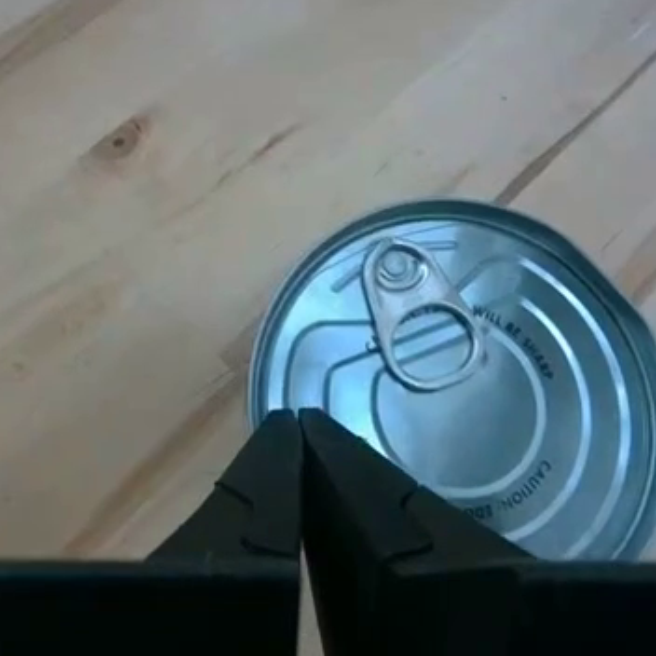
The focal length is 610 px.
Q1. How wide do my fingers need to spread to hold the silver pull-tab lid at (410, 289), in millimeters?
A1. 23 millimeters, roughly.

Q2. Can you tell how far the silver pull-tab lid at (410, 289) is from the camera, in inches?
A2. Looks like 6 inches.

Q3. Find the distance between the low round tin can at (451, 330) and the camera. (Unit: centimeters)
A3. The camera is 15 centimeters from the low round tin can at (451, 330).

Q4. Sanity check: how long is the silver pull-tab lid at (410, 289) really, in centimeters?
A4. Maybe 4 centimeters.

